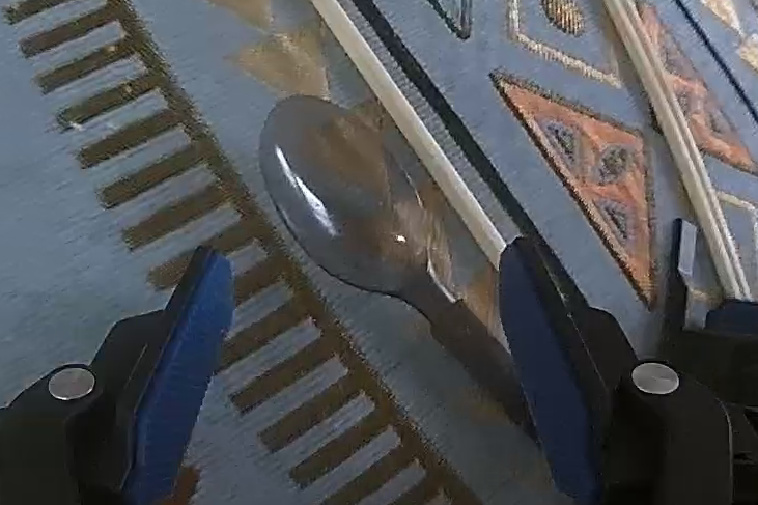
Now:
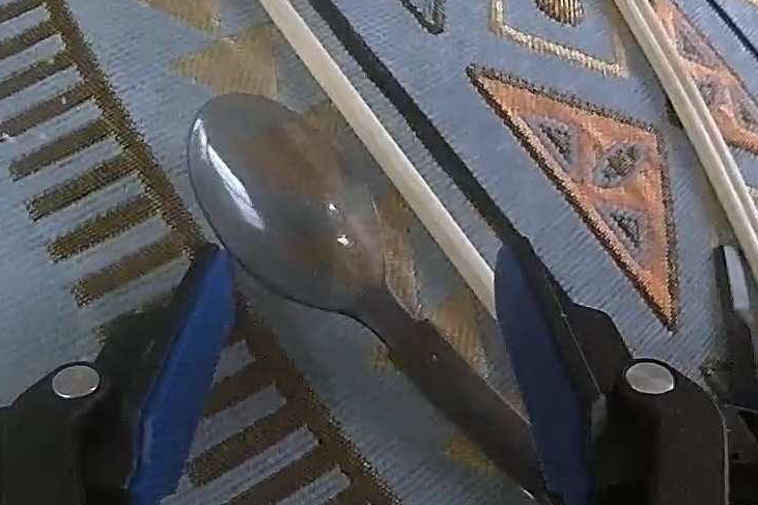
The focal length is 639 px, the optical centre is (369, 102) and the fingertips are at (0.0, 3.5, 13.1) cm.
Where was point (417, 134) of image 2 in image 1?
[450, 131]
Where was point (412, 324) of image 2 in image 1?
[449, 303]
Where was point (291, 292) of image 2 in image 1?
[347, 275]
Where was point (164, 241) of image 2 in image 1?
[234, 228]
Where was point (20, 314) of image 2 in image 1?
[99, 302]
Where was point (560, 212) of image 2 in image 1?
[565, 205]
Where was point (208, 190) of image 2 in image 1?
[274, 180]
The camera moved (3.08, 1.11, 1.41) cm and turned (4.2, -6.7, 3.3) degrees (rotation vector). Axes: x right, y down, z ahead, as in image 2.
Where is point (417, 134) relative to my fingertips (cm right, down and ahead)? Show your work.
Same point in image 1: (450, 131)
Lens distortion: small
Corrected for the turn = (450, 131) rotated by (-4.2, 6.7, -3.3) degrees = (531, 172)
Parallax in x = 531 - 417 = 114 px
Pixels from centre = 531 - 369 = 162 px
Depth = (focal length · move right - pixels from centre · move ahead) / parallax = (639 · 3.08 - 162 · 1.41) / 114 = (1968.12 - 228.42) / 114 = 1739.7 / 114 = 15.3 cm
Right of the camera = (x - centre x) · depth / focal length = (417 - 369) · 15.3 / 639 = 1.1 cm
Down from the camera = (y - centre y) · depth / focal length = (134 - 102) · 15.3 / 639 = 0.8 cm
From the fingertips = (right, down, depth) - fingertips = (1.1, 0.8, 15.3) - (0.0, 3.5, 13.1) = (1.1, -2.7, 2.2) cm
Between the fingers? no
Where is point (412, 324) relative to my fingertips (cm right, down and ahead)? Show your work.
Same point in image 1: (449, 303)
Lens distortion: small
Corrected for the turn = (449, 303) rotated by (-4.2, 6.7, -3.3) degrees = (543, 354)
Parallax in x = 543 - 412 = 131 px
Pixels from centre = 543 - 369 = 174 px
Depth = (focal length · move right - pixels from centre · move ahead) / parallax = (639 · 3.08 - 174 · 1.41) / 131 = (1968.12 - 245.34) / 131 = 1722.78 / 131 = 13.2 cm
Right of the camera ≈ 0.9 cm
Down from the camera ≈ 4.8 cm
From the fingertips = (right, down, depth) - fingertips = (0.9, 4.8, 13.2) - (0.0, 3.5, 13.1) = (0.9, 1.3, 0.1) cm
Between the fingers? maybe
